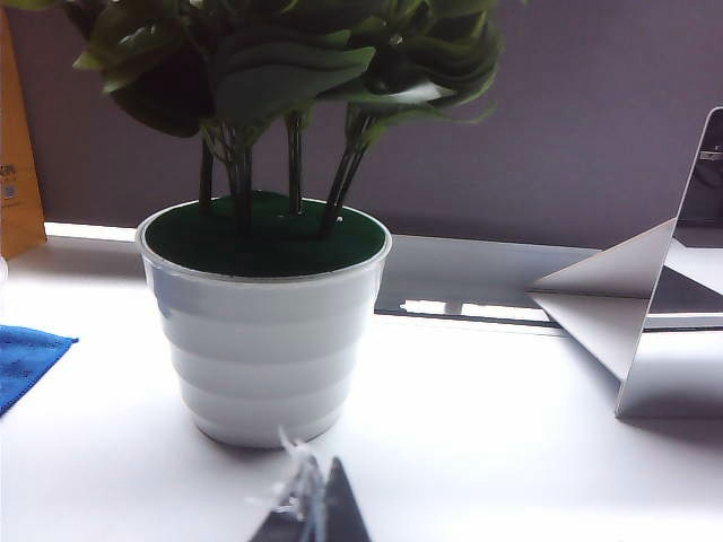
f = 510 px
<question>What depth would a depth sensor at the camera report for the plant pot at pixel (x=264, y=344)?</question>
<answer>It's about 0.292 metres away.</answer>
<question>Would you say the plant pot is left or right of the gripper?</question>
<answer>From what I can see, left.</answer>
